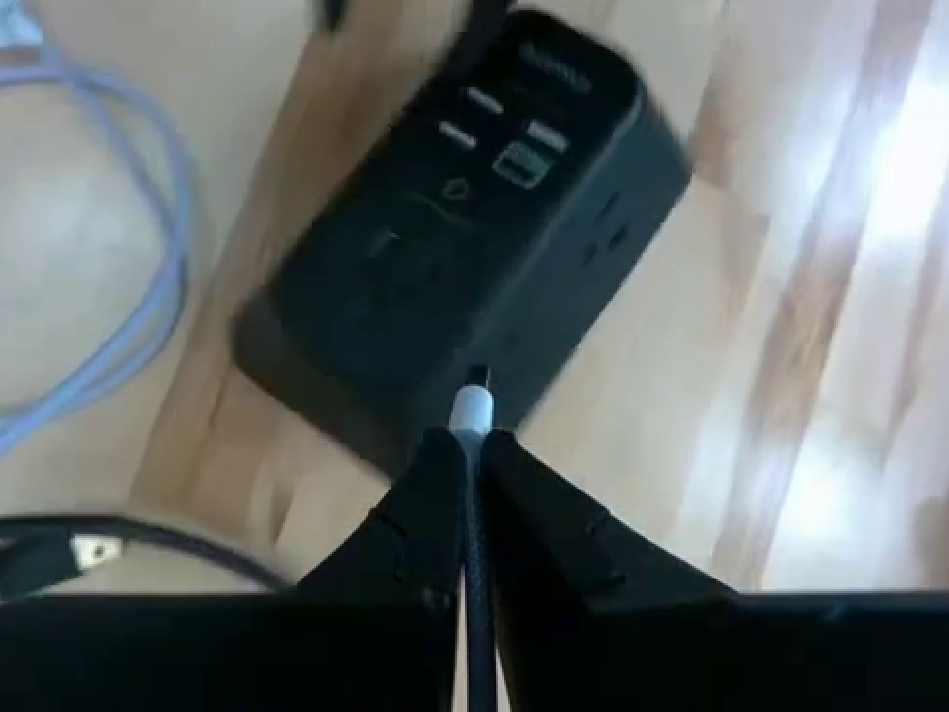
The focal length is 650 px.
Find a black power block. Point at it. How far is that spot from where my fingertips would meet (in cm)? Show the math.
Where the fingertips would meet: pixel (483, 463), depth ≈ 10.9 cm
Black power block: pixel (455, 267), depth ≈ 15.6 cm
Ahead = object depth − fingertip depth = 15.6 − 10.9 = 4.7 cm
Right of the fingertips ≈ -0.2 cm
Down from the fingertips ≈ -3.9 cm
Total distance = √(ahead² + right² + down²) = √(4.7² + (-0.2)² + (-3.9)²) = 6.1 cm
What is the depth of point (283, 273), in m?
0.159
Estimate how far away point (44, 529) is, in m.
0.183
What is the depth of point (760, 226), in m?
0.252
